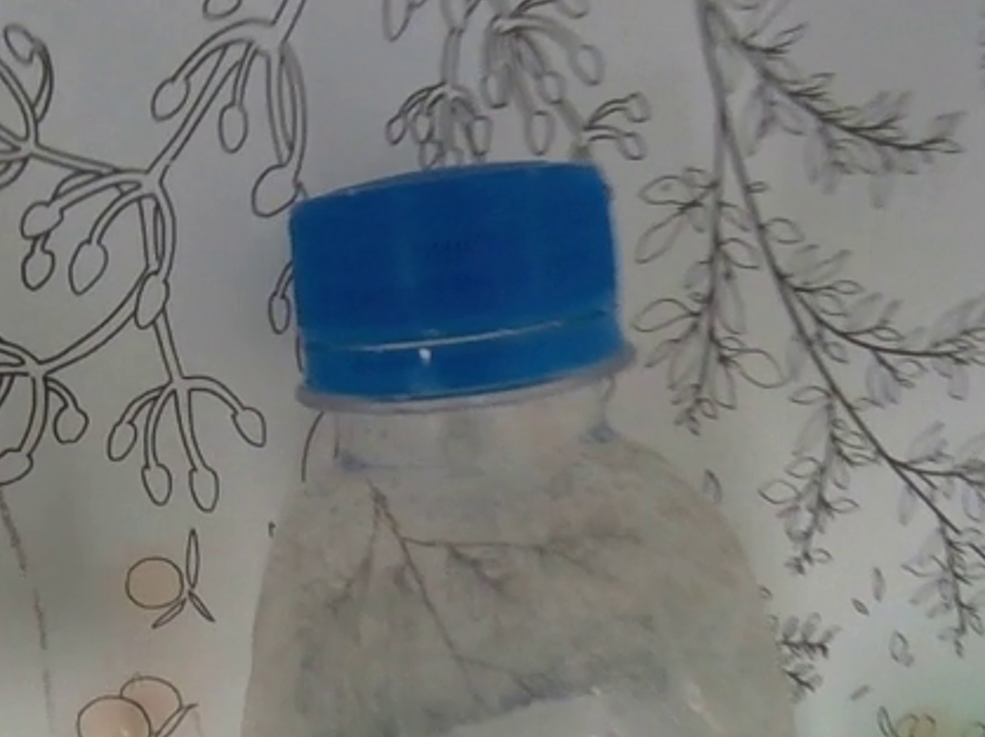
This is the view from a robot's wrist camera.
I'm curious how wide the cap is. Use cm. No need to be exact. Return JSON.
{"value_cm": 2}
Length of the cap (longest side)? Use cm. No need to be exact. Return JSON.
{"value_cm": 3}
please estimate depth for the cap
Use cm. No need to be exact. Return JSON.
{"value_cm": 8}
